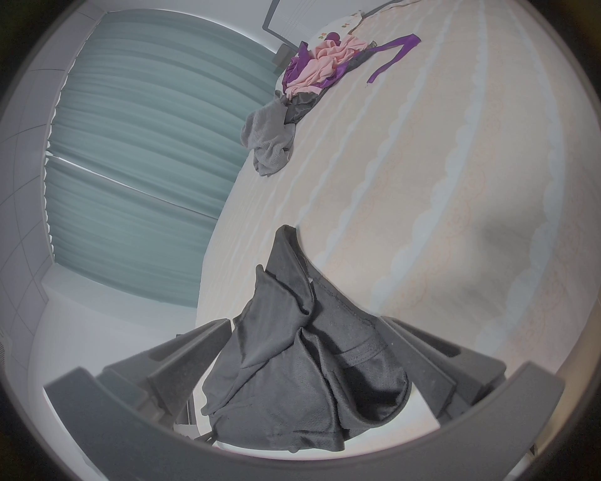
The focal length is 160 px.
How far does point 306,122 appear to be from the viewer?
1.144 feet

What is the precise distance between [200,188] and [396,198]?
1.717 metres

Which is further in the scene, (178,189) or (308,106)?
(178,189)

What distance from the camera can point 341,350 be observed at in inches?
4.49

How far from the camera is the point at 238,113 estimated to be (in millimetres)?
1150

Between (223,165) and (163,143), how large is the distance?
60.9cm

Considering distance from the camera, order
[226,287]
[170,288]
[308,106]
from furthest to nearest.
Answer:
[170,288] → [226,287] → [308,106]

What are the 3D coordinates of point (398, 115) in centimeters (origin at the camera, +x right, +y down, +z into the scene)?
(11.0, -14.0, 13.5)

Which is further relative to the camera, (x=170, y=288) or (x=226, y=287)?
(x=170, y=288)

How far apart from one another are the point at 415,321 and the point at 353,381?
62 mm

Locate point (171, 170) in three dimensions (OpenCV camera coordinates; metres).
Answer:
(-1.196, -0.655, 1.184)

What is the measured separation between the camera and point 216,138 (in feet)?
3.949

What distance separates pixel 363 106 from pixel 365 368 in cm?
30.9

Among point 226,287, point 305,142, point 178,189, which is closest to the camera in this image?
point 305,142

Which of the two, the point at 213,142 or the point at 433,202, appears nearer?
the point at 433,202

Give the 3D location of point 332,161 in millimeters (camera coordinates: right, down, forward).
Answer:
(45, -111, 211)

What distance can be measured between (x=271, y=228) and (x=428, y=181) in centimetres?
25.3

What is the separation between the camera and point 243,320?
0.804ft

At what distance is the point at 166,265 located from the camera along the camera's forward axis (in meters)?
1.670

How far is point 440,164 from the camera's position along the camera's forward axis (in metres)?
0.094

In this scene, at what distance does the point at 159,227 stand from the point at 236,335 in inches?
73.30

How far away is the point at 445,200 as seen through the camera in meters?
0.089

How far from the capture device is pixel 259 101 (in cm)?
115.4
